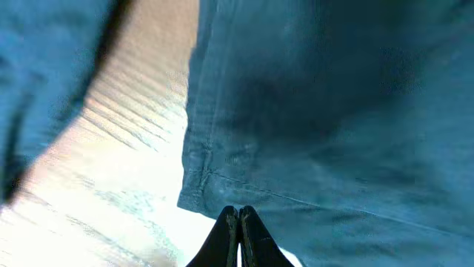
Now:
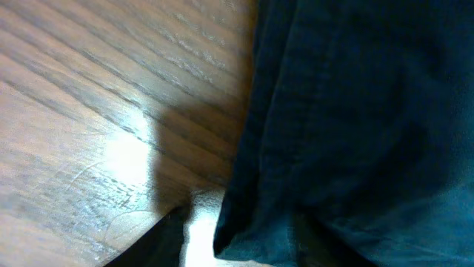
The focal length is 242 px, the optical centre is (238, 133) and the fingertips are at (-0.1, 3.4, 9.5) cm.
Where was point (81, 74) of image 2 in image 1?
[142, 127]
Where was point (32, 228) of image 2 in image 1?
[116, 211]
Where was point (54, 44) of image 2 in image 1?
[130, 114]
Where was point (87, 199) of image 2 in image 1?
[143, 195]
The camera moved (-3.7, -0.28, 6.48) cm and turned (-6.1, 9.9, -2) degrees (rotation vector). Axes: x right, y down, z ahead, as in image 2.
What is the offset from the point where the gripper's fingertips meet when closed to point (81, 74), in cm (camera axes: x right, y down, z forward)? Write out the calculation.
Match in image 1: (142, 127)
Lens distortion: small
Corrected for the turn = (142, 127) rotated by (6.1, -9.9, 2) degrees = (89, 95)
Parallax in y = 95 - 74 = 21 px
Pixels from centre = 95 - 133 = -38 px
Depth = (focal length * move down - pixels from centre * move ahead) / parallax = (242 * (-0.28) - (-38) * 6.48) / 21 = (-67.76 - (-246.24)) / 21 = 178.48 / 21 = 8.5 cm
Right of the camera = (x - centre x) * depth / focal length = (81 - 238) * 8.5 / 242 = -5.5 cm
Down from the camera = (y - centre y) * depth / focal length = (74 - 133) * 8.5 / 242 = -2.1 cm
Offset = (right, down, depth) - fingertips = (-5.5, -2.1, 8.5) - (-0.1, 3.4, 9.5) = (-5.4, -5.5, -1.0) cm
Between the fingers? no
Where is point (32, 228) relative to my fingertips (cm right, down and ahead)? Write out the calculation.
Match in image 1: (116, 211)
Lens distortion: small
Corrected for the turn = (116, 211) rotated by (6.1, -9.9, 2) degrees = (60, 185)
Parallax in y = 185 - 228 = -43 px
Pixels from centre = 185 - 133 = 52 px
Depth = (focal length * move down - pixels from centre * move ahead) / parallax = (242 * (-0.28) - 52 * 6.48) / (-43) = (-67.76 - 336.96) / (-43) = -404.72 / (-43) = 9.4 cm
Right of the camera ~ -8.2 cm
Down from the camera ~ 3.7 cm
Offset = (right, down, depth) - fingertips = (-8.2, 3.7, 9.4) - (-0.1, 3.4, 9.5) = (-8.1, 0.3, -0.1) cm
Between the fingers? no
